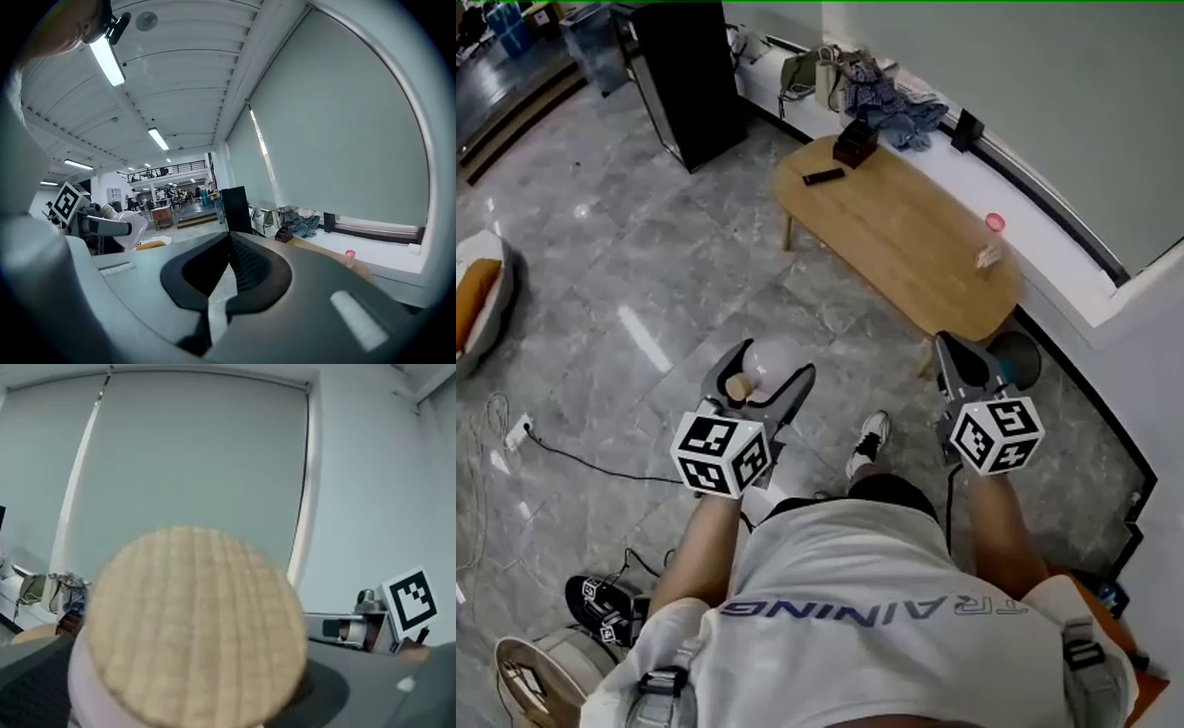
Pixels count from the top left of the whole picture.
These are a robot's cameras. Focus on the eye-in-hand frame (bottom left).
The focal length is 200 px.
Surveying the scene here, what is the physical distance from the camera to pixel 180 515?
51.36 inches

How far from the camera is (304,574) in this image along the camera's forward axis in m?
1.17

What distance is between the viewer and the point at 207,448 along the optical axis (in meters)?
1.32

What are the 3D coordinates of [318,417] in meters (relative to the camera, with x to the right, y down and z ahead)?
(0.669, -0.844, 1.256)

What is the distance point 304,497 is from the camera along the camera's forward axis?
53.26 inches

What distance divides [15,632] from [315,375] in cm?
316.7

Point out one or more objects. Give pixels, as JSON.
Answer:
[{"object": "woven tan lid", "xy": [193, 634]}]

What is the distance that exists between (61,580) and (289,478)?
1.73 metres

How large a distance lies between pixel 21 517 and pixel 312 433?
100.24 inches

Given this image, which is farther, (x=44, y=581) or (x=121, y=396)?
(x=121, y=396)

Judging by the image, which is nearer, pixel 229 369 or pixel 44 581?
pixel 44 581

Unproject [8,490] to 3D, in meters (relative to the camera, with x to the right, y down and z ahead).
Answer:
(-2.116, -0.560, 1.152)

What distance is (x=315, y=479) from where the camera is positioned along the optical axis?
125.8 centimetres

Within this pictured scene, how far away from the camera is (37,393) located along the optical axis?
1180mm

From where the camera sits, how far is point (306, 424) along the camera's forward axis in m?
1.39

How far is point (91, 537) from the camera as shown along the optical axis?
125.0cm

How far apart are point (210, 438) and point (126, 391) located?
2.952 ft
